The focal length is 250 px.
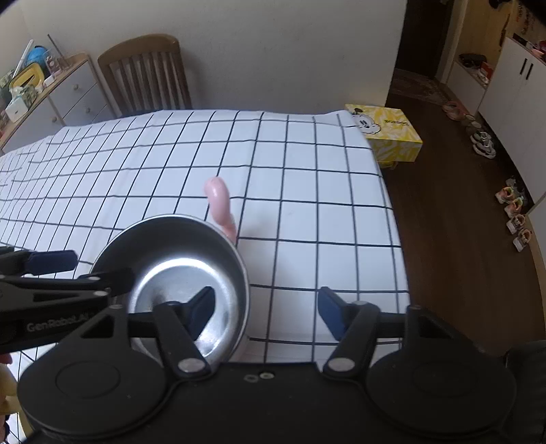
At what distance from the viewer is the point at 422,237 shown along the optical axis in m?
1.05

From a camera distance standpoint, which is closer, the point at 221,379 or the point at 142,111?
the point at 221,379

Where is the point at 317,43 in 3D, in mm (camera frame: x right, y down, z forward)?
(178, -686, 724)

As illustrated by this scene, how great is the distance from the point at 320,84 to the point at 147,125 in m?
0.79

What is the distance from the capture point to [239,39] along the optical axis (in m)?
0.73

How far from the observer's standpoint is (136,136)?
0.34 metres

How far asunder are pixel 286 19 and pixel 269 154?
73.4 cm

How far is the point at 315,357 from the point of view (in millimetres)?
186

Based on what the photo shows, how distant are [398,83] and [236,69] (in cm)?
181.0

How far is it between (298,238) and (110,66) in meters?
1.14

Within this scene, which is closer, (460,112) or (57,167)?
(57,167)

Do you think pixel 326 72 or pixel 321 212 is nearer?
pixel 321 212

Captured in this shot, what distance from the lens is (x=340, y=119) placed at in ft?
1.12

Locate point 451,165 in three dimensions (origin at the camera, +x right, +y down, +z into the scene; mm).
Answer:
(1191, -436, 1299)

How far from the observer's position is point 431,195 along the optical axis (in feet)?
3.85

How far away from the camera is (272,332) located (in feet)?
0.65

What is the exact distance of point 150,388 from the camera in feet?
0.14

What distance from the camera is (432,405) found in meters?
0.04

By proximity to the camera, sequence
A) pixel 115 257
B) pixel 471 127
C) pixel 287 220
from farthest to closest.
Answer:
pixel 471 127 → pixel 287 220 → pixel 115 257

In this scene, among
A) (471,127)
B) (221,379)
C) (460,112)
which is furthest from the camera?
(460,112)

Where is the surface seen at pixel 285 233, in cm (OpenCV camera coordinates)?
(1.6, 0.1, 24.5)

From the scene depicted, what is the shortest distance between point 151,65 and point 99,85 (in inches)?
12.98

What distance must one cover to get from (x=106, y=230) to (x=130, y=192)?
5.8cm
